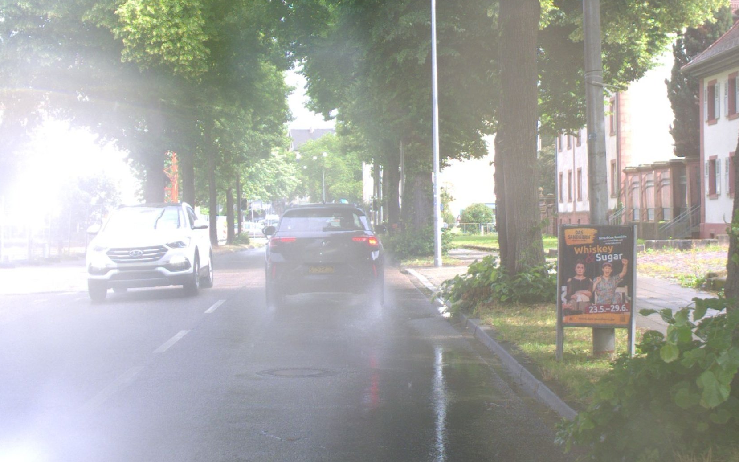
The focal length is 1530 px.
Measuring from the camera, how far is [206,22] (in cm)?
4180

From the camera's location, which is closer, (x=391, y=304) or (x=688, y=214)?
(x=391, y=304)

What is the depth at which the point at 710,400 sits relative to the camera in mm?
7710

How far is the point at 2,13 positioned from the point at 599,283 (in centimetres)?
3971

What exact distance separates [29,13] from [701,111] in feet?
102

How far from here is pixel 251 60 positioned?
57.1 metres

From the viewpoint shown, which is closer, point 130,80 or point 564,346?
point 564,346

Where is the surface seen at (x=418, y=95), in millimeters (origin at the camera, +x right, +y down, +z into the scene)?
(1398, -3883, 43866)

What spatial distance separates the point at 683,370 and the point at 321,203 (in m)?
14.5

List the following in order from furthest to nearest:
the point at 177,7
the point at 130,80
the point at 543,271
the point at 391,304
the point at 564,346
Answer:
1. the point at 130,80
2. the point at 177,7
3. the point at 391,304
4. the point at 543,271
5. the point at 564,346

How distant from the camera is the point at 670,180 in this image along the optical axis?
70202mm

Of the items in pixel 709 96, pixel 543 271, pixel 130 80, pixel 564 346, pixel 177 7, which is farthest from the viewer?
pixel 709 96

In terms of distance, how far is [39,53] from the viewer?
45210mm

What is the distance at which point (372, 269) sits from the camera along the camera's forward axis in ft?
71.1

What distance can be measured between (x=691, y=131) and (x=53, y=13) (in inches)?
1209

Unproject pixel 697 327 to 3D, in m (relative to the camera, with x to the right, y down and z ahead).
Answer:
(1.59, 0.46, 7.38)

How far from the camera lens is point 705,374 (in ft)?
25.2

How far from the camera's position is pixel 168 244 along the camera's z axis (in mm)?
26514

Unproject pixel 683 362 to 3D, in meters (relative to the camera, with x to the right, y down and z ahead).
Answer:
(1.56, 0.65, 7.59)

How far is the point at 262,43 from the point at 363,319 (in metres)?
36.4

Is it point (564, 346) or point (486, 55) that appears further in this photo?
point (486, 55)

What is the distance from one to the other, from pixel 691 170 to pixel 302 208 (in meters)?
47.8

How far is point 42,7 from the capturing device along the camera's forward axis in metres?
43.9
